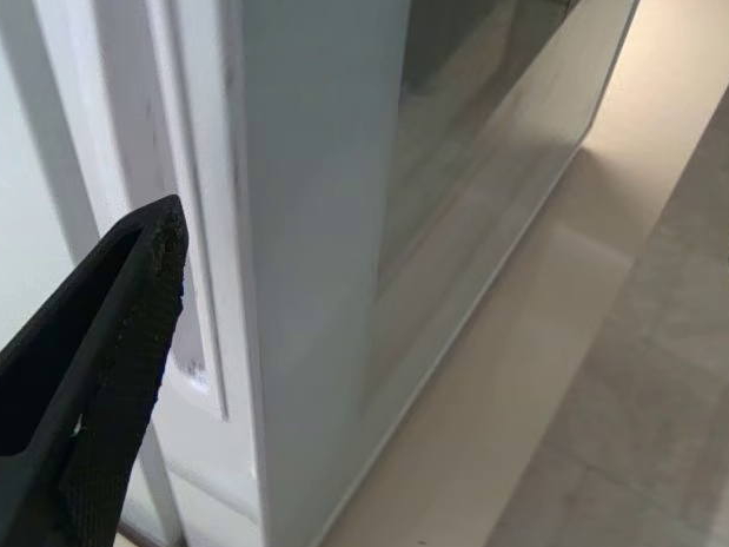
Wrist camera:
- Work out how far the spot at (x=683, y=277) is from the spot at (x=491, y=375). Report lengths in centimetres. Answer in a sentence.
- The vector from the spot at (x=683, y=277) to the spot at (x=491, y=375) has a length of 147.2 centimetres.
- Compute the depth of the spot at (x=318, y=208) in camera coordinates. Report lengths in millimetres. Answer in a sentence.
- Looking through the camera, the spot at (x=318, y=208) is about 163 millimetres away.
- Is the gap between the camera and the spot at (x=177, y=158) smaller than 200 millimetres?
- Yep
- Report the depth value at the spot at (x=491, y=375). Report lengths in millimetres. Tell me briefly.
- The depth of the spot at (x=491, y=375) is 418 millimetres.
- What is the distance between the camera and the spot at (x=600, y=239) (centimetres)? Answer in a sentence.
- The camera is separated from the spot at (x=600, y=239) by 48.9 centimetres.
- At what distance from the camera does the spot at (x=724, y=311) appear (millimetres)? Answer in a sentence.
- The camera sees the spot at (x=724, y=311) at a depth of 1684 millimetres.
